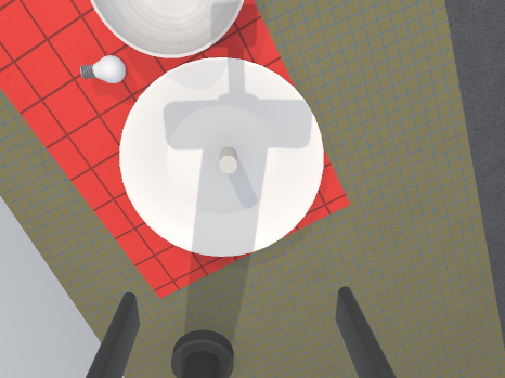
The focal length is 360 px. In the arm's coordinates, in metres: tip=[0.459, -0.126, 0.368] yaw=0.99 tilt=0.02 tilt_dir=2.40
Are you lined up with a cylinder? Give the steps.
Cylinder: pixel (228, 160)
Where the gripper would land: (232, 136)
Error right in the image ≈ -0.005 m
Error up in the image ≈ -0.016 m
Image right, in the arm's axes = (cos(yaw), sin(yaw)) = (cos(0.99), sin(0.99)) = (0.549, 0.836)
Image up, in the arm's axes = (-sin(yaw), cos(yaw)) = (-0.836, 0.549)
Move = error right × image right + error up × image up = -0.005 × (0.549, 0.836) + (-0.016) × (-0.836, 0.549) = (0.011, -0.013) m
Target = tip + move = (0.459, -0.126) + (0.011, -0.013) = (0.470, -0.139) m
Distance to move = √(0.011² + (-0.013)²) = 0.017 m
Lined up (within 0.02 m)? 0.017 < 0.02, so yes
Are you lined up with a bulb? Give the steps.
Bulb: pixel (105, 69)
Where the gripper would land: (232, 136)
Error right in the image ≈ -0.127 m
Error up in the image ≈ 0.075 m
Image right, in the arm's axes = (cos(yaw), sin(yaw)) = (cos(0.99), sin(0.99)) = (0.549, 0.836)
Image up, in the arm's axes = (-sin(yaw), cos(yaw)) = (-0.836, 0.549)
Move = error right × image right + error up × image up = -0.127 × (0.549, 0.836) + 0.075 × (-0.836, 0.549) = (-0.132, -0.065) m
Target = tip + move = (0.459, -0.126) + (-0.132, -0.065) = (0.327, -0.191) m
Distance to move = √((-0.132)² + (-0.065)²) = 0.147 m
Lined up (within 0.02 m)? 0.147 ≥ 0.02, so no
